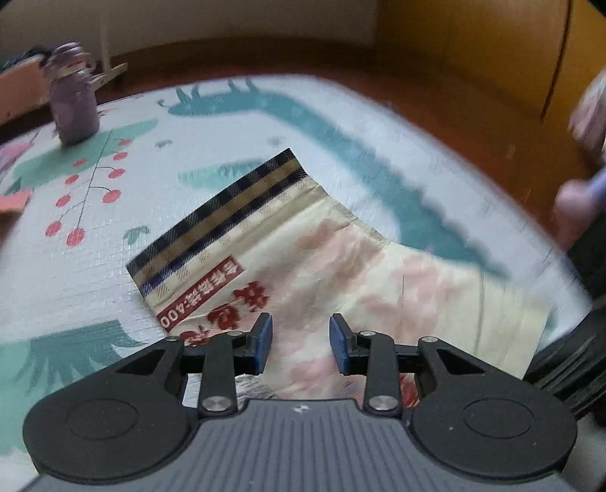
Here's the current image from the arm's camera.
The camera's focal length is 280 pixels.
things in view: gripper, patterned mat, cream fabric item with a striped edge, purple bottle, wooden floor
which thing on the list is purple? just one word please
bottle
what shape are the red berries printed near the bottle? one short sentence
they're round, like little dots.
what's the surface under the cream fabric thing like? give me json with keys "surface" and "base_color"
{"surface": "patterned mat", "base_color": "white"}
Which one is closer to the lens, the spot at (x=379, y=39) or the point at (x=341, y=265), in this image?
point at (x=341, y=265)
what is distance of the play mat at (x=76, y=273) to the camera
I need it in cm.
19.0
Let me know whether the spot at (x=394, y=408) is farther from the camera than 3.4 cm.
yep
